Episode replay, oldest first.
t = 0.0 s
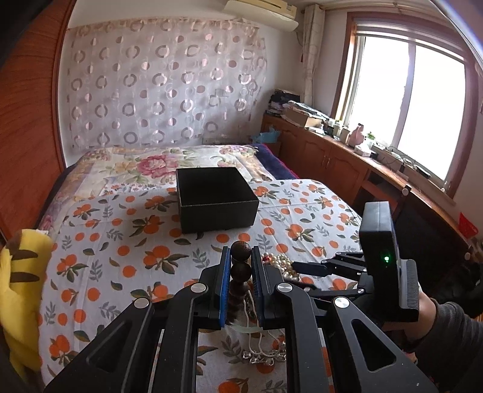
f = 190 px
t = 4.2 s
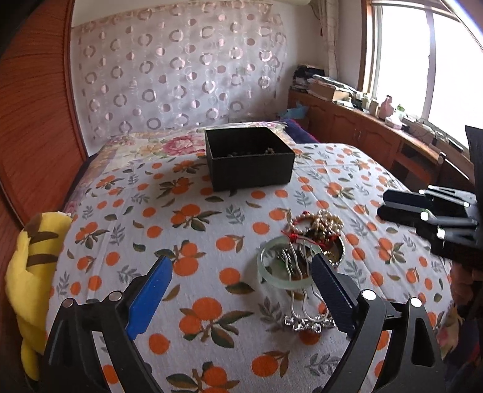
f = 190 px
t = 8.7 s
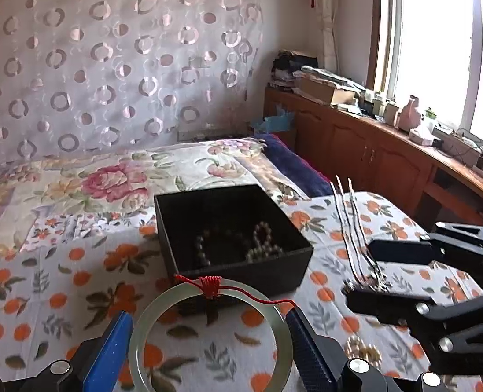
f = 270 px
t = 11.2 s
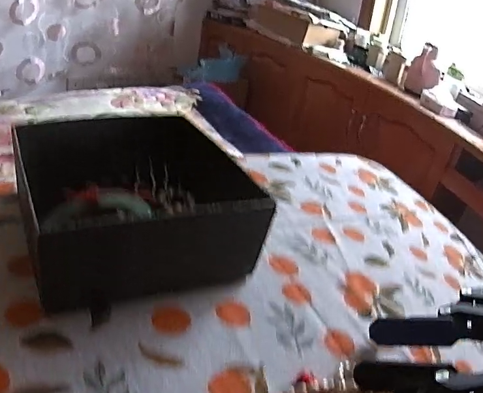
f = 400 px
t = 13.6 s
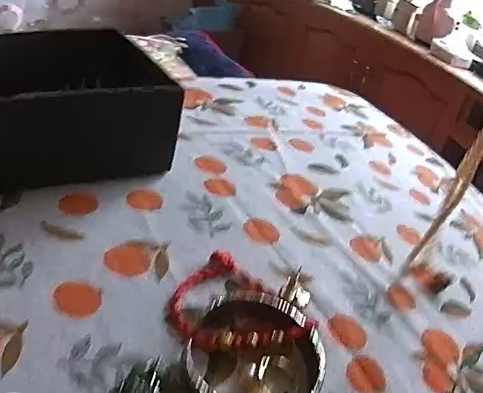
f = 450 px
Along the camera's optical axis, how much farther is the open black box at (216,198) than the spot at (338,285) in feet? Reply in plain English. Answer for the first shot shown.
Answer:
0.4 feet, approximately.
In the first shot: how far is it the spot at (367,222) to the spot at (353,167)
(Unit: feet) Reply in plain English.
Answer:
Approximately 4.5 feet.
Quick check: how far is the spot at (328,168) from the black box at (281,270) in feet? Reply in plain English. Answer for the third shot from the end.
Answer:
~5.4 feet
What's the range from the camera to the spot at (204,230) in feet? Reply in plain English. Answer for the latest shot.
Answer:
The camera is 0.8 feet from the spot at (204,230).
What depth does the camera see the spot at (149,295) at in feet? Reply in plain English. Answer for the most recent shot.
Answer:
0.6 feet.
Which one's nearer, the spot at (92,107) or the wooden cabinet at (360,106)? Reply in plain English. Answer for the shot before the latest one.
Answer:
Going with the spot at (92,107).
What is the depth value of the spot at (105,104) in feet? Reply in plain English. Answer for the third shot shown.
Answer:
It's 5.5 feet away.
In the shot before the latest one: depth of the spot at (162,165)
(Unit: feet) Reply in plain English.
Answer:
About 1.0 feet from the camera.
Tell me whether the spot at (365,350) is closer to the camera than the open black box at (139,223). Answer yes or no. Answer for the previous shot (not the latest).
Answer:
no
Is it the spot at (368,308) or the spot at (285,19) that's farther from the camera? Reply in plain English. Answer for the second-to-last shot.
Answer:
The spot at (285,19), by depth.
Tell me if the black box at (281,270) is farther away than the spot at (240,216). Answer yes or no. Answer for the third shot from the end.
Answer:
no
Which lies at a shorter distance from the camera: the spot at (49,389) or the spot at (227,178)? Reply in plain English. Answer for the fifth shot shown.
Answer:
That's the spot at (49,389).
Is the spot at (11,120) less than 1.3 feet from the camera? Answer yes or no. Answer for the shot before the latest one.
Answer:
no
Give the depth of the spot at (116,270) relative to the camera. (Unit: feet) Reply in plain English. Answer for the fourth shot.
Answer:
0.6 feet, roughly.
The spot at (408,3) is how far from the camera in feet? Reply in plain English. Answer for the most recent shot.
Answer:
Its depth is about 5.2 feet.
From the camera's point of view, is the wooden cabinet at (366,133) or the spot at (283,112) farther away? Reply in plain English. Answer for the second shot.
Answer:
The spot at (283,112) is farther.
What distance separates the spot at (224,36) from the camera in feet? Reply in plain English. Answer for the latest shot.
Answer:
Close to 6.2 feet.
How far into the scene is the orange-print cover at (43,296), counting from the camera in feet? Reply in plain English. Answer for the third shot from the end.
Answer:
0.7 feet from the camera.
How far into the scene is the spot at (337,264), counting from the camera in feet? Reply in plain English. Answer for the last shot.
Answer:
0.8 feet, roughly.
